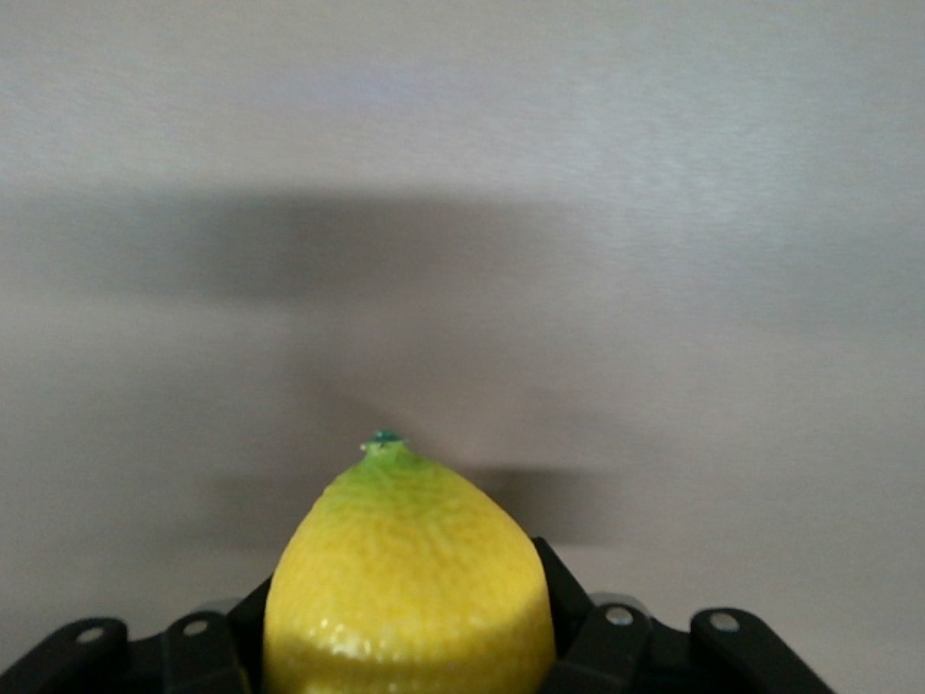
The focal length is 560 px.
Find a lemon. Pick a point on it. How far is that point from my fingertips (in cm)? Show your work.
Where the fingertips would meet: at (428, 553), depth ~ 16.4 cm
Lemon: at (409, 584), depth ~ 9.6 cm
Forward = object depth - fingertip depth = 9.6 - 16.4 = -6.8 cm
Right of the fingertips ~ 0.1 cm
Down from the fingertips ~ -1.9 cm
Total distance = sqrt(forward**2 + right**2 + down**2) = sqrt((-6.8)**2 + 0.1**2 + (-1.9)**2) = 7.1 cm
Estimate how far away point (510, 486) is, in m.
0.183
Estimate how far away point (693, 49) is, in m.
0.149
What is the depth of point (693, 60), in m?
0.149
